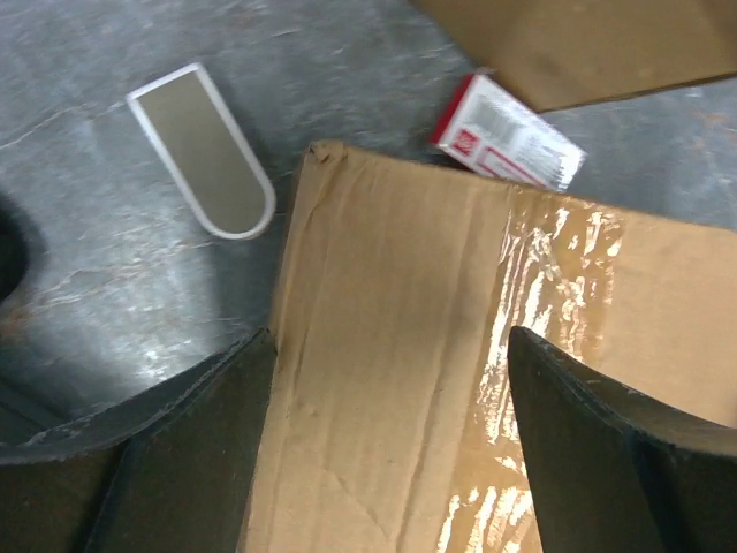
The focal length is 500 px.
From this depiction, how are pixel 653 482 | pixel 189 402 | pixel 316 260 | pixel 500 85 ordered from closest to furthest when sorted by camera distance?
1. pixel 653 482
2. pixel 189 402
3. pixel 316 260
4. pixel 500 85

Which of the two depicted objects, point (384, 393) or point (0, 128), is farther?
point (0, 128)

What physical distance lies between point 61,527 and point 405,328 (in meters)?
0.11

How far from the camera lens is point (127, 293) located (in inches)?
8.41

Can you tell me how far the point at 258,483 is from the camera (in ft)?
0.52

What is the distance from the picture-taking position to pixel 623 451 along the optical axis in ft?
0.24

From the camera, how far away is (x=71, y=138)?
198 mm

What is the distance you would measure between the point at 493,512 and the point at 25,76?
232 millimetres

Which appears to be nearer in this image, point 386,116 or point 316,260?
point 316,260

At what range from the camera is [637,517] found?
68mm

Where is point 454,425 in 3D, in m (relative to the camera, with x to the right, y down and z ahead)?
(0.028, 0.049, 0.161)

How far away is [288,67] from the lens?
21.3 cm

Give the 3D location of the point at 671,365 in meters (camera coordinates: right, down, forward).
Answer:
(0.110, 0.032, 0.174)

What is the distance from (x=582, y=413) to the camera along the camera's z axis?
0.09 m

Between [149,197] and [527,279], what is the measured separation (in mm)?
154

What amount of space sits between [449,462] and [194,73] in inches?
7.01

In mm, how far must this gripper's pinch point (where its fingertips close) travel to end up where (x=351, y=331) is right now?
13

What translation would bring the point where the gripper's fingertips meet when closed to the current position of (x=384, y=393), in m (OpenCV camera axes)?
(-0.001, 0.018, 0.009)

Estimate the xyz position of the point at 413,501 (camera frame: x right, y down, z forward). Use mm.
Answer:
(15, 75, 164)

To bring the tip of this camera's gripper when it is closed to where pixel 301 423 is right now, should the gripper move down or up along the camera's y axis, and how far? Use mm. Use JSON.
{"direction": "down", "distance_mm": 27}

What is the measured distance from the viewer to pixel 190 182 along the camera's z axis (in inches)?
8.33

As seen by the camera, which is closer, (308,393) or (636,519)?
(636,519)

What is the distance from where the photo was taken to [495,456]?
0.17 meters

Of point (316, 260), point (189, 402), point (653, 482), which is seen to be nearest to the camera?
point (653, 482)

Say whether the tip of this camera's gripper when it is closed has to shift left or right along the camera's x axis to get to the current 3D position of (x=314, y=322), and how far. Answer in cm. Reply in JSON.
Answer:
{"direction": "left", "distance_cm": 2.2}

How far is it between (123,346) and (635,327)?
8.01 inches

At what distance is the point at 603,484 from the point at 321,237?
102 mm
